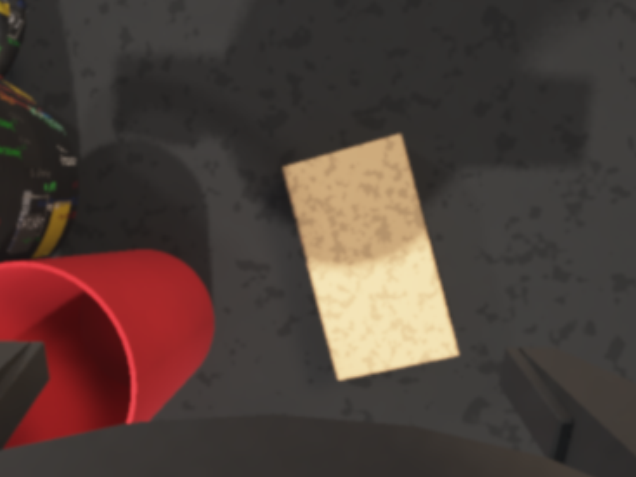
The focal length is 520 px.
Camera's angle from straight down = 5°
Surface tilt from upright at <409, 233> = 90°
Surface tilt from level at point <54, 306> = 89°
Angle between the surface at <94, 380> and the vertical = 2°
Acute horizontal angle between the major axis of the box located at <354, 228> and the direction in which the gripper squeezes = 75°
